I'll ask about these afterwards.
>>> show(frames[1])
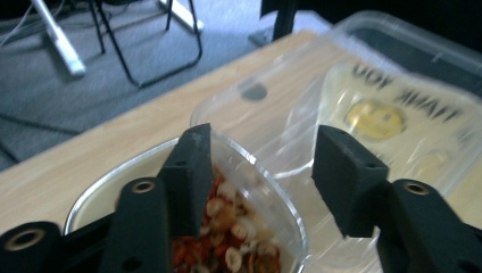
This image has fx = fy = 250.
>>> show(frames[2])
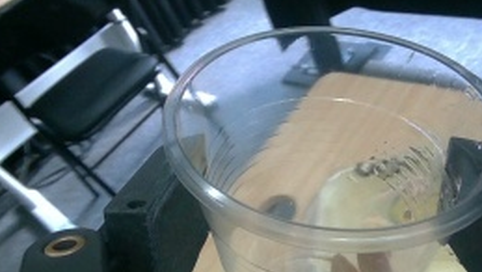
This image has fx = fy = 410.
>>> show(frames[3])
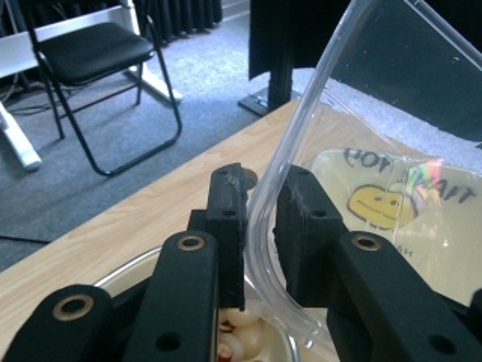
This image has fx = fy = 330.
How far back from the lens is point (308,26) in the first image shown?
166.4 cm
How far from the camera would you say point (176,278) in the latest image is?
6.2 cm
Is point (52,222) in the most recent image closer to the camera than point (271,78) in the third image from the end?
No
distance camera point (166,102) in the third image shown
170.6 cm
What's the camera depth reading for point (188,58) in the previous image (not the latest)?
218.4 cm
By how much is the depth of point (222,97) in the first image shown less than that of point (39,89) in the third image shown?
139.5 cm
